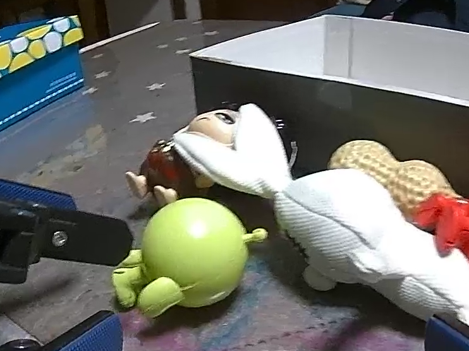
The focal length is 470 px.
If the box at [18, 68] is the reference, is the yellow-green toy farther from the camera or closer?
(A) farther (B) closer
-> (B) closer
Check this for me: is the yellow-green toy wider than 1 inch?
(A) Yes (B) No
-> (A) Yes
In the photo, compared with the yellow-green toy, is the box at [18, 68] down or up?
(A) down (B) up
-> (B) up
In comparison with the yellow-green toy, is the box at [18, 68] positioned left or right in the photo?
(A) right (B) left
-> (B) left
